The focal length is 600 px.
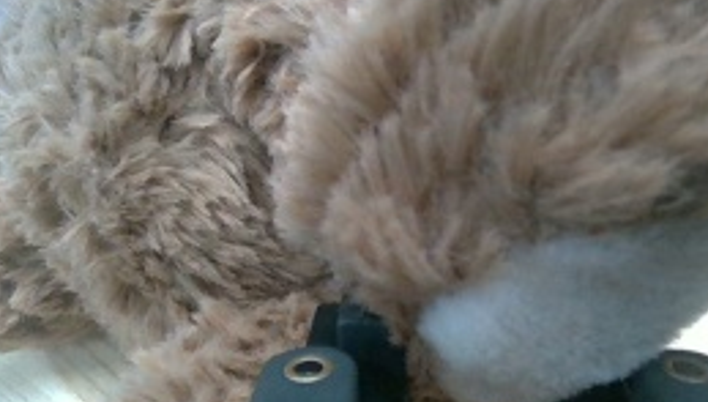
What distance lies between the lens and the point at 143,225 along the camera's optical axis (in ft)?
0.407

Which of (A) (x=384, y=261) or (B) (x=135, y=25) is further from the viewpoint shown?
(B) (x=135, y=25)

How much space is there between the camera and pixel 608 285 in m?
0.060

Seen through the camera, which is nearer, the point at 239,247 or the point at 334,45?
the point at 334,45

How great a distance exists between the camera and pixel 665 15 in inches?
2.06

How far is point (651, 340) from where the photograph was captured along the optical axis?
6.3 centimetres

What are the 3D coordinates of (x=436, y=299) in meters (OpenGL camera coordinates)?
(0.010, -0.012, -0.070)

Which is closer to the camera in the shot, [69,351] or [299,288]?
[299,288]

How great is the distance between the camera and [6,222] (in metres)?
0.165

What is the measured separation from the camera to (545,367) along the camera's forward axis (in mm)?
67

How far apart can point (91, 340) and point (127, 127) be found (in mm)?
98

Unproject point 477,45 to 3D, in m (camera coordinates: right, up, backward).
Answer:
(0.013, 0.016, -0.061)

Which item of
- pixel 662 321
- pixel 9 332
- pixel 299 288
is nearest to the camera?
pixel 662 321

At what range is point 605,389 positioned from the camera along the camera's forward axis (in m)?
0.073

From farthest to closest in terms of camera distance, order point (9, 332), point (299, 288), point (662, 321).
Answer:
point (9, 332), point (299, 288), point (662, 321)

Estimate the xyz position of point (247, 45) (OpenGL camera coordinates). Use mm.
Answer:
(-17, 24, -98)

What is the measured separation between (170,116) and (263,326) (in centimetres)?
4.5

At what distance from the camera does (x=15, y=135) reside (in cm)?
14.4

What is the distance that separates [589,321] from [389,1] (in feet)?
0.135

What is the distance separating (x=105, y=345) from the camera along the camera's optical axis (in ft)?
0.622

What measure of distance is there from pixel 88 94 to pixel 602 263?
0.108m

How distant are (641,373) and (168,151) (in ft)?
0.303
